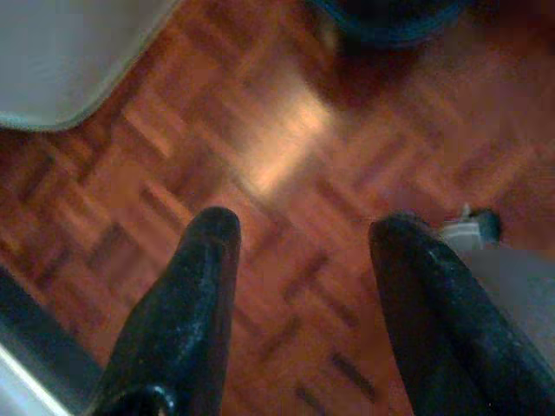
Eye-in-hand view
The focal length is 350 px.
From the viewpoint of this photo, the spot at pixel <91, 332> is 72.7cm away.
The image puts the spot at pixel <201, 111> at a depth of 65.6cm.
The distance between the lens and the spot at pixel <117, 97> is 67.2cm.
